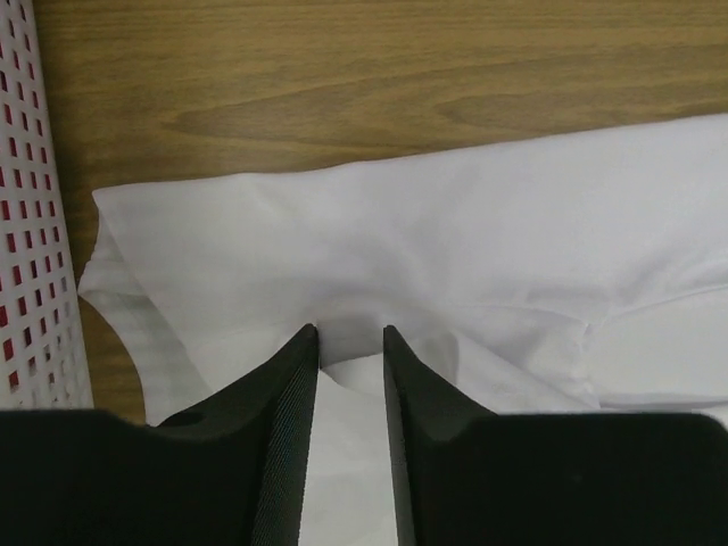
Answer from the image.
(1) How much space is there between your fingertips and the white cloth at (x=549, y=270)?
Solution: 11.8 cm
